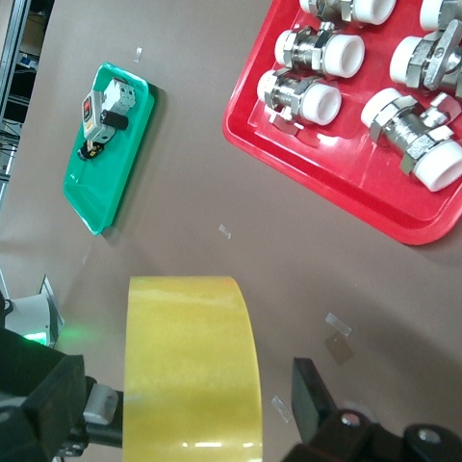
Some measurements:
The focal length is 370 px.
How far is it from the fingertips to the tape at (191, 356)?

That's about 14 millimeters.

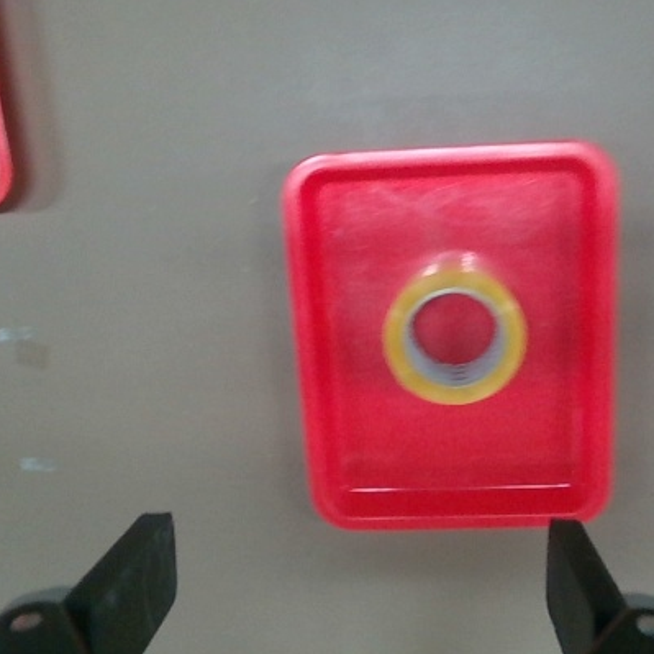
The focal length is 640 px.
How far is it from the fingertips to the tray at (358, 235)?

That's about 395 millimeters.

